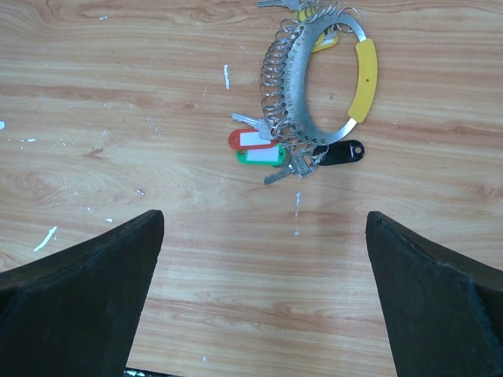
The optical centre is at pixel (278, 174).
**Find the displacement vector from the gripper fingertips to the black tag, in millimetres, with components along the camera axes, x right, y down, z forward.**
(69, -42, 174)

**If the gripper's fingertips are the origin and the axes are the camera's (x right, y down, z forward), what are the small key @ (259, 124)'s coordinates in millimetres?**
(-11, -68, 186)

